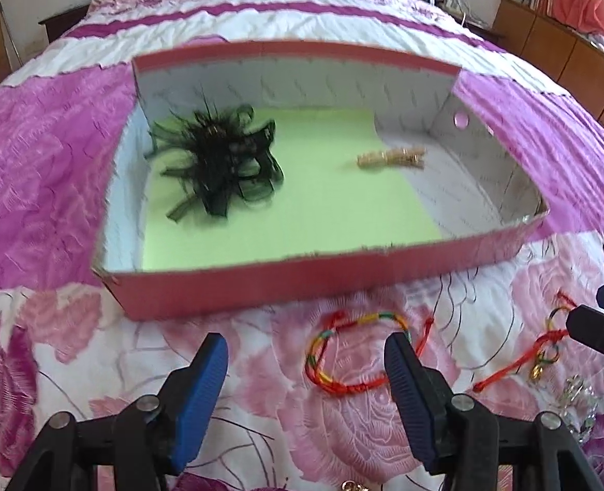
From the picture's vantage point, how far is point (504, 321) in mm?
170

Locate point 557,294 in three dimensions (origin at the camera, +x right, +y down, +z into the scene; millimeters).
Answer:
(201, 35, 189)

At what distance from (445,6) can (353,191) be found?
203.8cm

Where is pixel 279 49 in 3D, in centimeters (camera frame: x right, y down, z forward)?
(-1.6, -14.3, 20.1)

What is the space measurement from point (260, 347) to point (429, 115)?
0.26 m

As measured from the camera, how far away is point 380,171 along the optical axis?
0.24m

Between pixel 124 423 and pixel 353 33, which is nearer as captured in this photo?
pixel 124 423

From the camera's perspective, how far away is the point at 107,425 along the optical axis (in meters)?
0.06

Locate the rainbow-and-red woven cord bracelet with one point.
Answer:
(354, 352)

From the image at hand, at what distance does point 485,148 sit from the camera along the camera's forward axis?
0.24 m

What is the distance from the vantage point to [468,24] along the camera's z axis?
51.59 inches

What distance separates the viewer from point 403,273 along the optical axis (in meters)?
0.17

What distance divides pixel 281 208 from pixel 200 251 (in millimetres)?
60

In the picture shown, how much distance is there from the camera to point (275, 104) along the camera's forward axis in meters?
0.24

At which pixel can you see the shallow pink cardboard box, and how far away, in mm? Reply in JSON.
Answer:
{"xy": [308, 278], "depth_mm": 147}

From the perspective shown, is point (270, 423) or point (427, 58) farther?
point (427, 58)

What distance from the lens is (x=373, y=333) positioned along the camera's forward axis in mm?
163

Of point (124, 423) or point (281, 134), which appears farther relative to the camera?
point (281, 134)

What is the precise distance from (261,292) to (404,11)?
4.076 feet
